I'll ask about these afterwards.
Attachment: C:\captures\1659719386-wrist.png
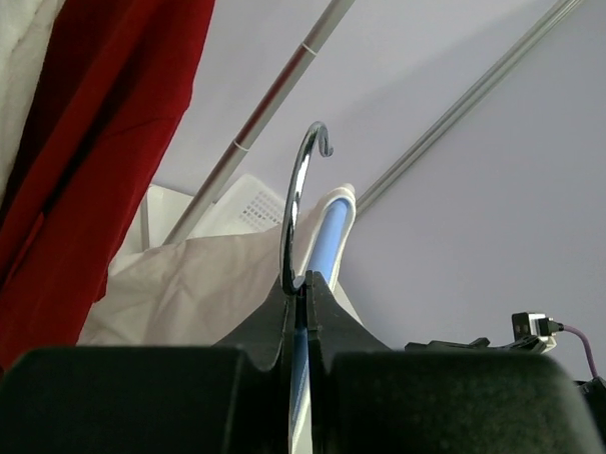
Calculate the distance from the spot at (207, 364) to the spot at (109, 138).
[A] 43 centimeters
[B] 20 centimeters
B
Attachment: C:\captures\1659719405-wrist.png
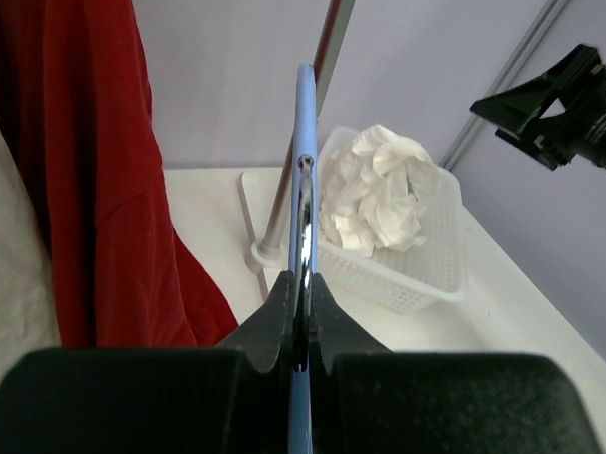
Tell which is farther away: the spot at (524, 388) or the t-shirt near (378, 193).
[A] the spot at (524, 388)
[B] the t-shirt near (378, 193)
B
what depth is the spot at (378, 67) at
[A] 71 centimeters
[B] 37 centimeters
A
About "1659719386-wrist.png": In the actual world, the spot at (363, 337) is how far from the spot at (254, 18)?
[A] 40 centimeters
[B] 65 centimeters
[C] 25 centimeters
B
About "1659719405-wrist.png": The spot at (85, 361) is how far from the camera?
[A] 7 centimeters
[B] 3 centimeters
B
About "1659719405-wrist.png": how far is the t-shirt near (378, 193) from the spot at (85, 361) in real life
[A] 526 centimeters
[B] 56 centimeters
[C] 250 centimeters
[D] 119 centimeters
B
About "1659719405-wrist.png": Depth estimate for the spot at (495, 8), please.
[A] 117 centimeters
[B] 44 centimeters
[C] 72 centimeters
C
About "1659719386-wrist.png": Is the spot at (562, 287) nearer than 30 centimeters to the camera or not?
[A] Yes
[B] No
B
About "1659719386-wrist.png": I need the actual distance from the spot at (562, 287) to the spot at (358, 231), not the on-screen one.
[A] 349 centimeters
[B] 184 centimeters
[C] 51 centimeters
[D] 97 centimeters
C
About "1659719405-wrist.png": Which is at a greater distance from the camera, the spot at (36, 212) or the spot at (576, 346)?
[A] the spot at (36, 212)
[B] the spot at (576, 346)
B
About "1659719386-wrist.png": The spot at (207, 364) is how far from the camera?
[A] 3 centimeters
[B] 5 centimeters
A
